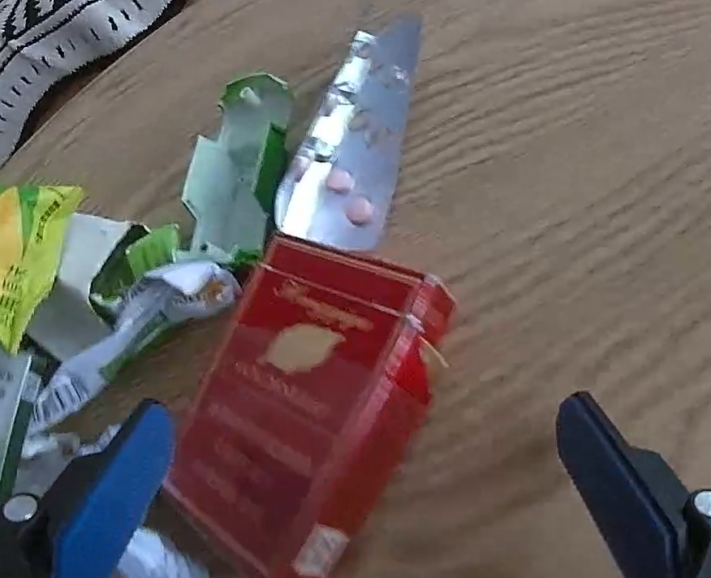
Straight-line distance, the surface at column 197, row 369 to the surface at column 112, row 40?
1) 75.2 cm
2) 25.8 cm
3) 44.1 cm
1
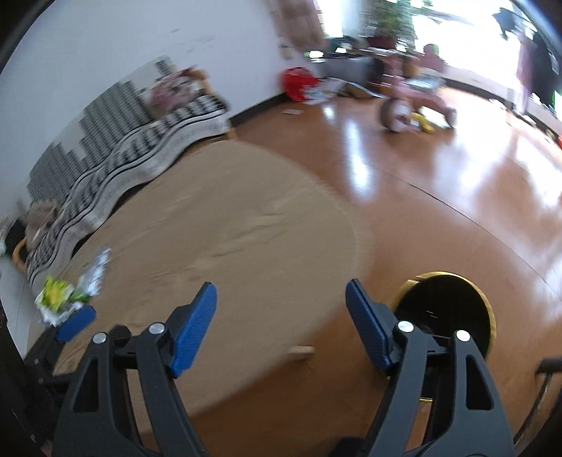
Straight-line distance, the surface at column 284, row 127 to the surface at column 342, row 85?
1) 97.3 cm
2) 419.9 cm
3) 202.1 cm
1
